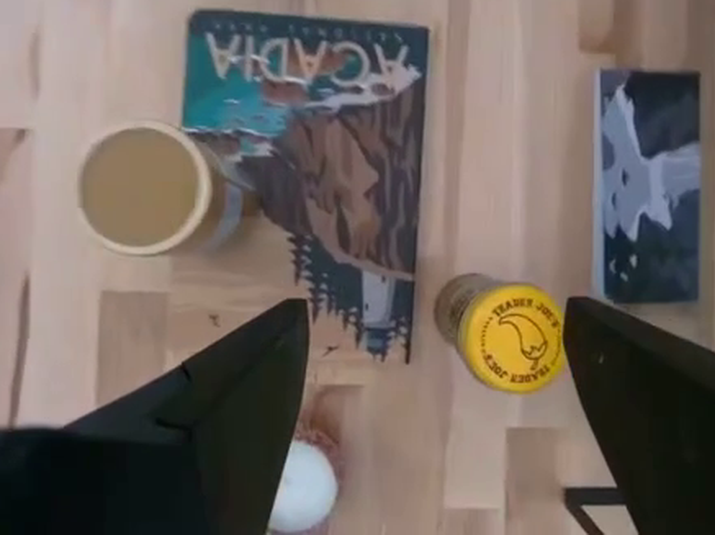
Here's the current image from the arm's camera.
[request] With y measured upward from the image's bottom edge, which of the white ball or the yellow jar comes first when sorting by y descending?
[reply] The yellow jar
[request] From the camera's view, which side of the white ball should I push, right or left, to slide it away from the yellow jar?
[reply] Right
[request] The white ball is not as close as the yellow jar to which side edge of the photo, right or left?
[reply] Right
